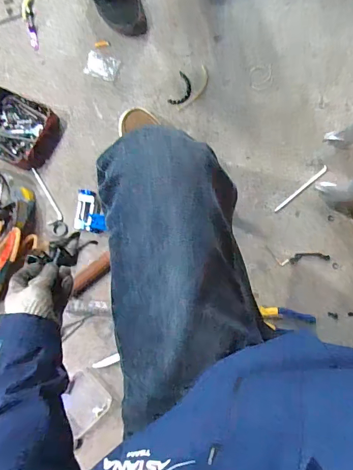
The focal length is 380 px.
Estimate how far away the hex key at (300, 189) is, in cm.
88.5
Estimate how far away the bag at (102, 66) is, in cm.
93.8
